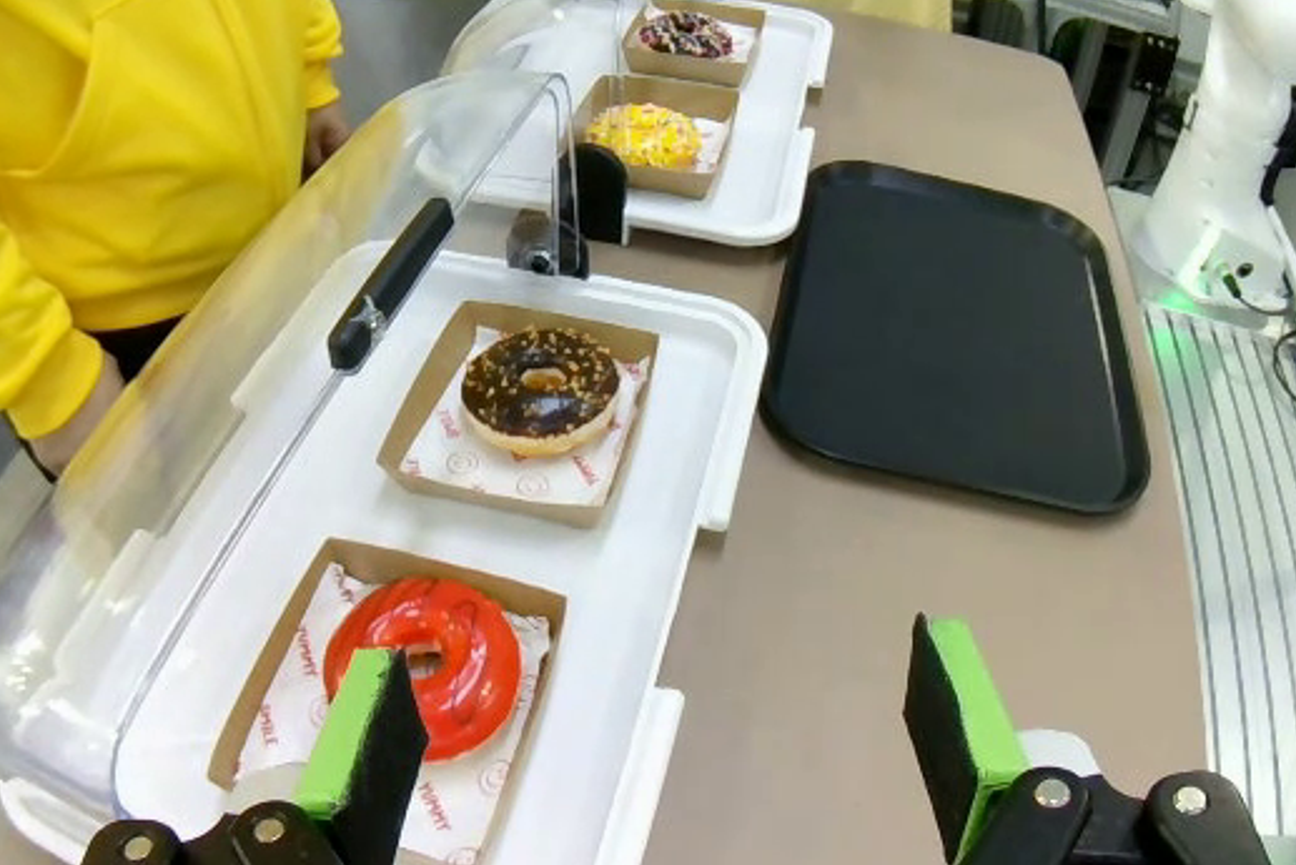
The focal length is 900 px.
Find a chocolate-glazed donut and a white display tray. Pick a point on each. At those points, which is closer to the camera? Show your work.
Chocolate-glazed donut: pixel (537, 392), depth ~ 53.0 cm
White display tray: pixel (755, 204), depth ~ 70.4 cm
Compare the depths: 53.0 < 70.4
Closer to the camera: chocolate-glazed donut
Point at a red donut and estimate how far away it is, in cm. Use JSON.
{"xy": [437, 618], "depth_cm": 40.4}
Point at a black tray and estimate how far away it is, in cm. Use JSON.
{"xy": [946, 342], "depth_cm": 61.0}
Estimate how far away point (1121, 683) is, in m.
0.431
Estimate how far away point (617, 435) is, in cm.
53.4
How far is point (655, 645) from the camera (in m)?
0.430
